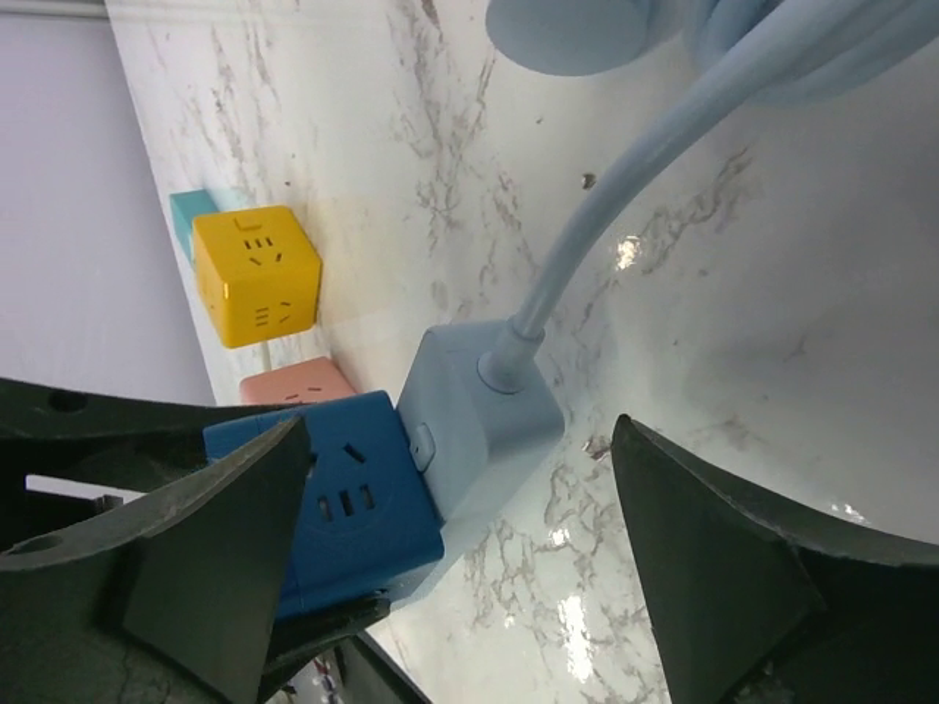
Suppose a calibration error shifted a marker from the yellow cube at pixel [260, 294] to the pale blue plug. In which direction is the shift, right or left?
(1) left
(2) right
2
To approach the pale blue plug from the side away from the yellow cube at pixel [260, 294], do I come in from the left or right, in the camera view?
(1) left
(2) right
2
Towing the pale blue plug and the yellow cube at pixel [260, 294] away from the lens together, is the pale blue plug the trailing one?
(1) no
(2) yes
2
Suppose we store range-from-camera for the yellow cube at pixel [260, 294] and the pale blue plug. Which gets the minimum of the two ranges, the yellow cube at pixel [260, 294] or the pale blue plug?
(1) the yellow cube
(2) the pale blue plug
2
